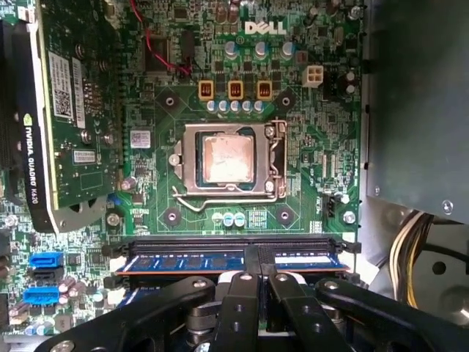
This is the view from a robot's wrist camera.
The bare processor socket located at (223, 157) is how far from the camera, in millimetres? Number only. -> 185
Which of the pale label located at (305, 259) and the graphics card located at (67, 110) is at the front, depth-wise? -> graphics card
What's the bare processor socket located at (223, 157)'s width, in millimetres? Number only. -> 51
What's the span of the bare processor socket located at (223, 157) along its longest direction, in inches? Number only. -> 2.9
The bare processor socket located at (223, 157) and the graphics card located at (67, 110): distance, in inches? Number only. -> 3.6
